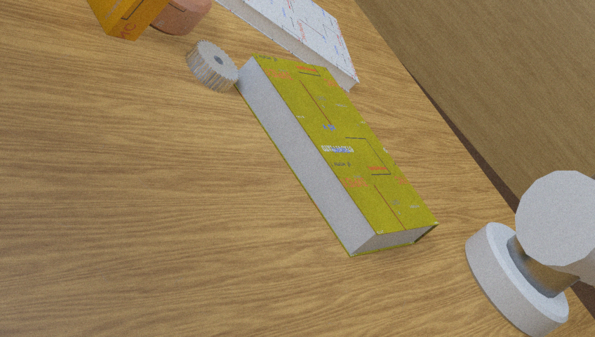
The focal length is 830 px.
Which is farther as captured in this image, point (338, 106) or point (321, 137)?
point (338, 106)

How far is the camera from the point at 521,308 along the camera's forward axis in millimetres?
768

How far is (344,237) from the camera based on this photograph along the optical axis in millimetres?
641

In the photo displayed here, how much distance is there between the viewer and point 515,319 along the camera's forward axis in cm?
77.4

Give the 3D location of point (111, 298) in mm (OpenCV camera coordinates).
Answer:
(-94, 66, 422)

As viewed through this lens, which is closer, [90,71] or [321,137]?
[90,71]

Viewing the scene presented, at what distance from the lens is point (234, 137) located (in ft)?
2.077

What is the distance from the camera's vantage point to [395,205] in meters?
0.688

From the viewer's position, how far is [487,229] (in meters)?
0.810

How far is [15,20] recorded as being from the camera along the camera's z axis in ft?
1.723

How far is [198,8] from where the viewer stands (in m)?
0.657

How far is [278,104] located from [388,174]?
12.1cm

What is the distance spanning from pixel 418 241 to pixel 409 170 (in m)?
0.125

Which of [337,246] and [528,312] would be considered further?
[528,312]

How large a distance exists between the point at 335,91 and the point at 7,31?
33.3 cm

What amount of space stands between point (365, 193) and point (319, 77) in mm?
147

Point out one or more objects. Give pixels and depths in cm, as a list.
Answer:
- gear (212, 66): 65.0 cm
- book (334, 155): 66.5 cm

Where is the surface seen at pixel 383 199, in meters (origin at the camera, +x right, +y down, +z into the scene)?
(0.070, 0.025, 0.678)
